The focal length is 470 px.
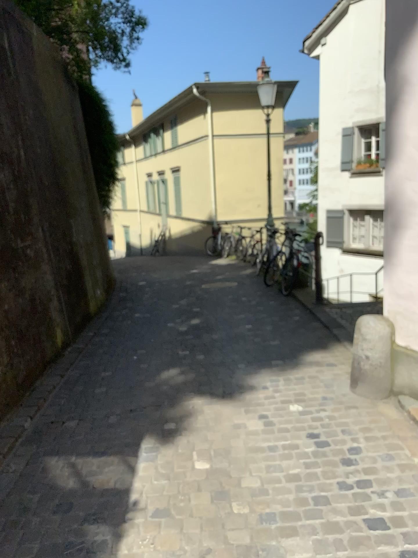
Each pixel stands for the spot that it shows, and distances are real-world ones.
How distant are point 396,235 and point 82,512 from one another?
2.45 meters

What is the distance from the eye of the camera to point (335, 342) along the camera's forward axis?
15.2 feet

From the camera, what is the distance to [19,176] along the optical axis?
440 cm

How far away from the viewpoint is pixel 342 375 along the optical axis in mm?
3746

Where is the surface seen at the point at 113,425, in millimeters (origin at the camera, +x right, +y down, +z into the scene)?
(-655, 999, 3184)

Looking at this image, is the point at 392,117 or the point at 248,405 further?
the point at 248,405

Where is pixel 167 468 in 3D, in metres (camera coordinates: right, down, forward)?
(-0.23, 1.05, 2.59)

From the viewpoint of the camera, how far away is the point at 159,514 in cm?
221

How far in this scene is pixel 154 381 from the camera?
12.9 feet

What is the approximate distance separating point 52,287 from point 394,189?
11.2ft

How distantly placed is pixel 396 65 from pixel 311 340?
8.71 feet

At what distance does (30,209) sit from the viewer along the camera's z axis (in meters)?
4.64

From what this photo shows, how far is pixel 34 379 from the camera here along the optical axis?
4.05 m

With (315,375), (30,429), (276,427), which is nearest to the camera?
(276,427)

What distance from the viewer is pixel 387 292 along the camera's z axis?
3.22 metres

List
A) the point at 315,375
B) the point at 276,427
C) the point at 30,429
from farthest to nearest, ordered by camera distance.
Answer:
the point at 315,375, the point at 30,429, the point at 276,427

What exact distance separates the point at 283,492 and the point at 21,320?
8.33 feet

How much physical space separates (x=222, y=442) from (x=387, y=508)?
1.00 m

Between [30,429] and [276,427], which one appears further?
[30,429]

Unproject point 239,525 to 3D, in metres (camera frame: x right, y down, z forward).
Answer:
(0.13, 1.10, 2.10)

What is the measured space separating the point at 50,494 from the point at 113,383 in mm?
1542

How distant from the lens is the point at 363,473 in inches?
94.8
